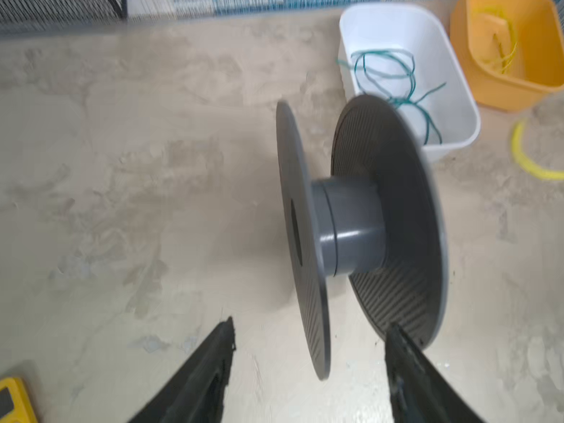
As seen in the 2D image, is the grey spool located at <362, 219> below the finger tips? No.
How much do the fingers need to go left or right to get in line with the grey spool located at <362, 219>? Right: 3.6 cm.
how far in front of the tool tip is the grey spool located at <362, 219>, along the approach About 7.4 cm.
